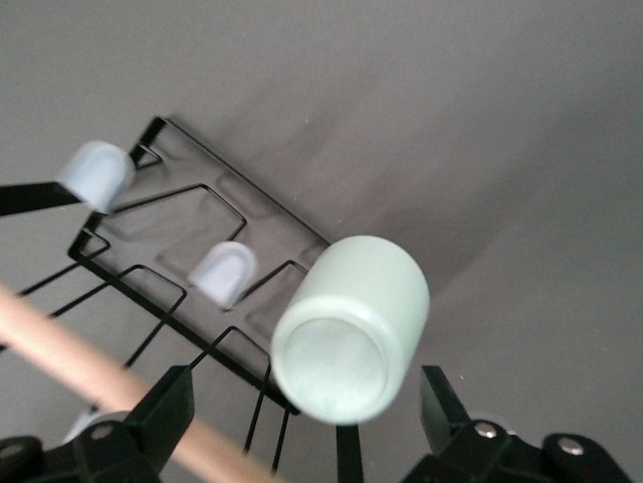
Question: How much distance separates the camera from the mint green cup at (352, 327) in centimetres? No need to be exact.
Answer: 15

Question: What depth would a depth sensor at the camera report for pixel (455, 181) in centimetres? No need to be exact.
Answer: 30

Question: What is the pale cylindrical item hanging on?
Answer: It is on a prong of the black metal rack.

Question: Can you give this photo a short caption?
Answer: A robot gripper faces a mint green cup on a black wire rack.

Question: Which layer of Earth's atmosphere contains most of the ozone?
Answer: The stratosphere

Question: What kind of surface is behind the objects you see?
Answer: A plain grey surface

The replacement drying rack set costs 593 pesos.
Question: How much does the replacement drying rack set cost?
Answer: The replacement drying rack set costs 593 pesos.

